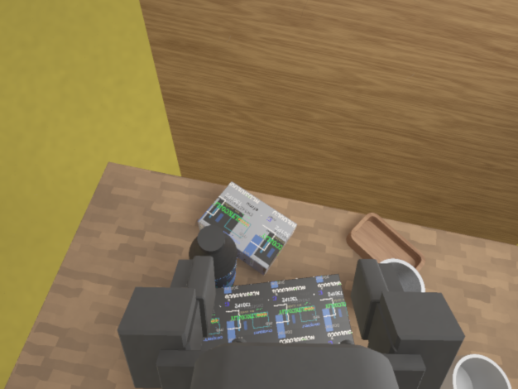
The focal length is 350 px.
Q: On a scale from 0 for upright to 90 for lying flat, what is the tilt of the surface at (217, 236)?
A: 90°
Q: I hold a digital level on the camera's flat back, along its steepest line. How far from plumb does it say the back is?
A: 63°
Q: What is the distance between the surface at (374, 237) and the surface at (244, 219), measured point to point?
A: 22.3 cm
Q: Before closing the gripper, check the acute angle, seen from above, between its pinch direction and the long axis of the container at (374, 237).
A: 44°
